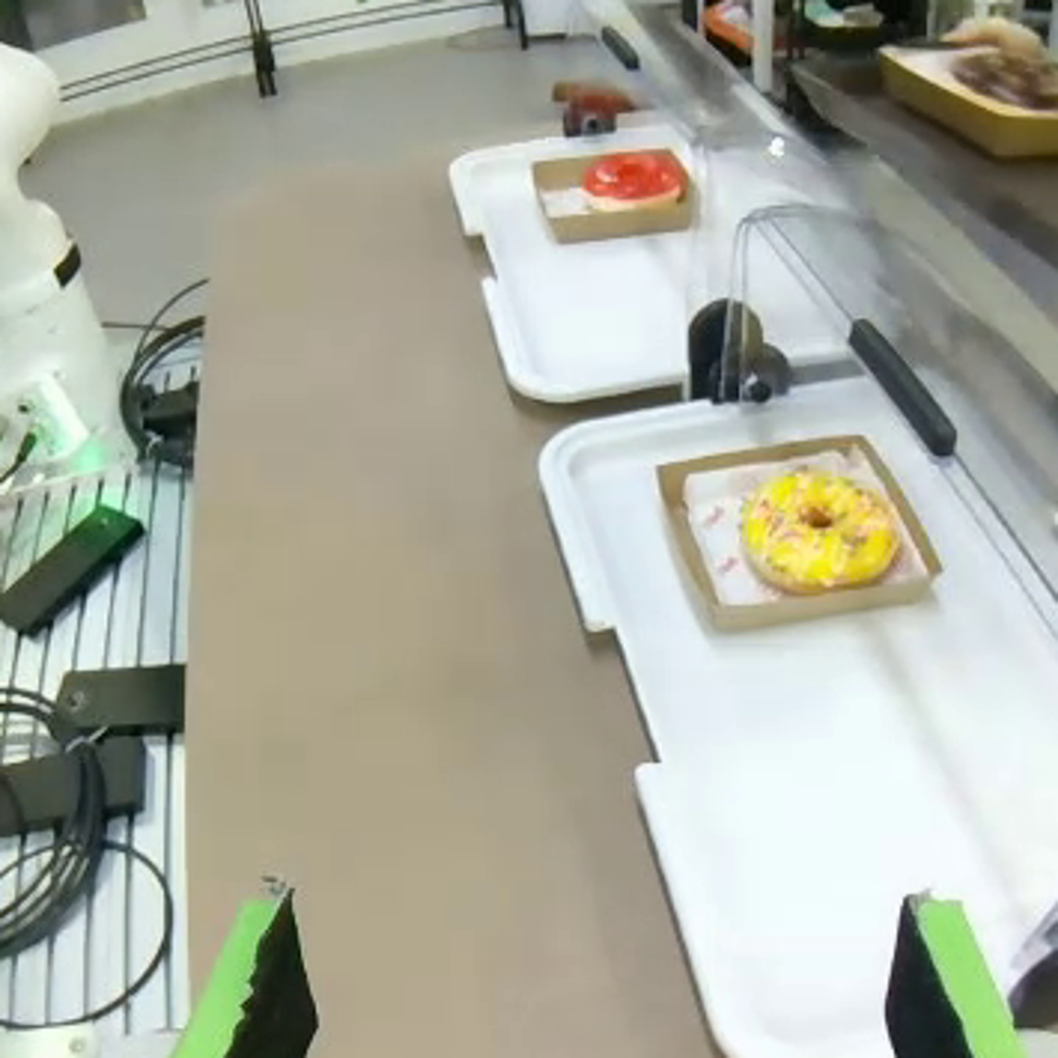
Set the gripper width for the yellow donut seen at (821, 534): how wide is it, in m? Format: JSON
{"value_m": 0.091}
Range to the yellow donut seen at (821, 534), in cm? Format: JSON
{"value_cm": 62.0}
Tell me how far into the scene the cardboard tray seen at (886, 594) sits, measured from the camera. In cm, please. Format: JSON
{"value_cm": 60.2}
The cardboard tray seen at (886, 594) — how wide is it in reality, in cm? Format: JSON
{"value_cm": 14.9}
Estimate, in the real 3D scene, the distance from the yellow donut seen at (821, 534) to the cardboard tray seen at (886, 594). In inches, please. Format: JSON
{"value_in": 2.1}
